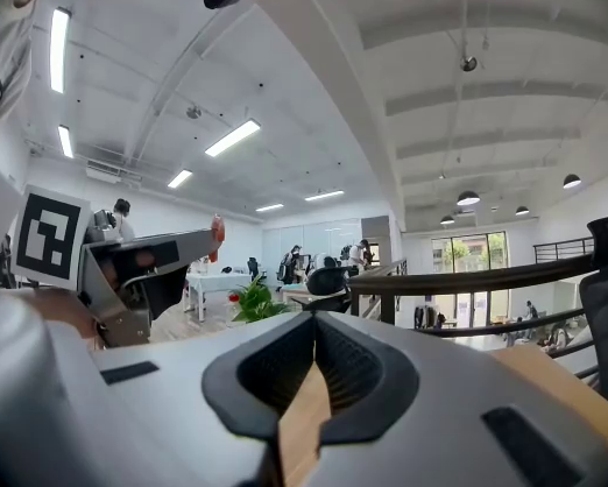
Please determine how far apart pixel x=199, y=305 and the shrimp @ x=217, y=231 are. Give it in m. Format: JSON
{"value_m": 3.31}
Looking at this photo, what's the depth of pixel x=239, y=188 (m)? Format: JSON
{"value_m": 6.10}
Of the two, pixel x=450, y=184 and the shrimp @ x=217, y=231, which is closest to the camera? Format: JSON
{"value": "shrimp @ x=217, y=231"}
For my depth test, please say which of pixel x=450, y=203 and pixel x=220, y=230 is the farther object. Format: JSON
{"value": "pixel x=450, y=203"}
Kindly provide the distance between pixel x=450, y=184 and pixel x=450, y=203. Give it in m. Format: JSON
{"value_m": 1.47}
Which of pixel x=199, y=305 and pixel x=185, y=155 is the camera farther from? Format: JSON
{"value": "pixel x=185, y=155"}
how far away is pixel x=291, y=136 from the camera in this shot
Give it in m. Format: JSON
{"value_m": 3.44}
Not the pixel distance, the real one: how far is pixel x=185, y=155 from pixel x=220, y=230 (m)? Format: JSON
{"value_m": 5.25}
